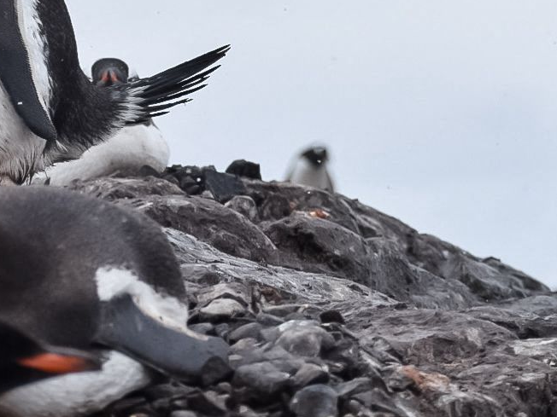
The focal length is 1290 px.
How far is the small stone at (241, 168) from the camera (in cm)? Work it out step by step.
Opposite edges: (225, 169), (261, 176)
Real span ≈ 21.4 cm
Span in pixels = √((261 − 225)² + (176 − 169)²) = 37 px
Depth = focal length × real span ÷ span in pixels = 1290 × 21.4 ÷ 37 = 746.1 cm
